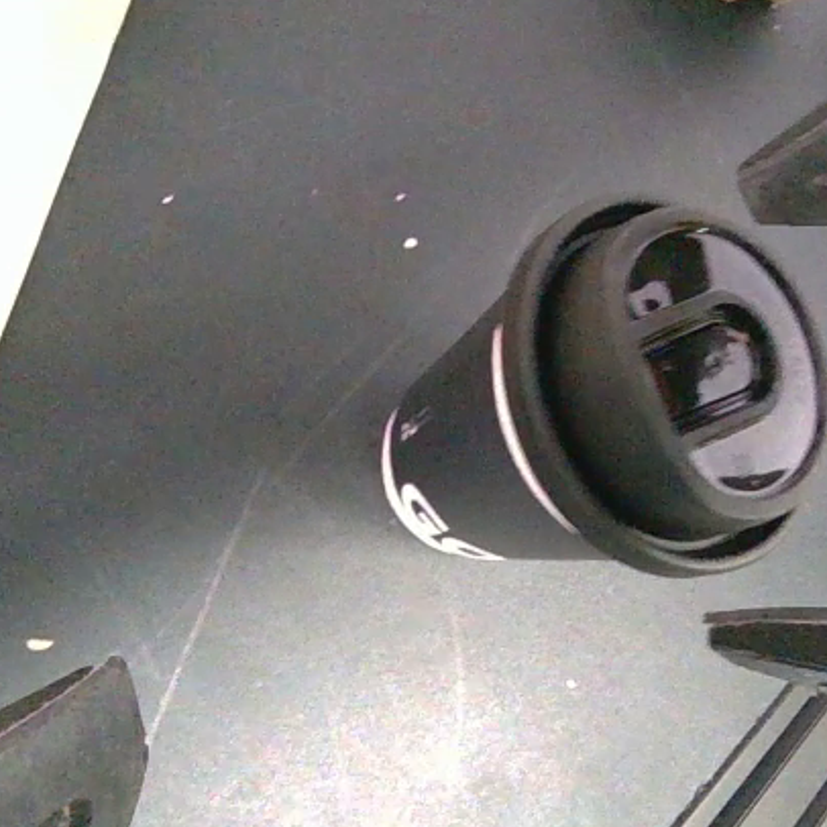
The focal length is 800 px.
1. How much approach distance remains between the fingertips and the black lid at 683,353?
The black lid at 683,353: 3.5in.
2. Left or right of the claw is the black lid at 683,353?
The black lid at 683,353? right.
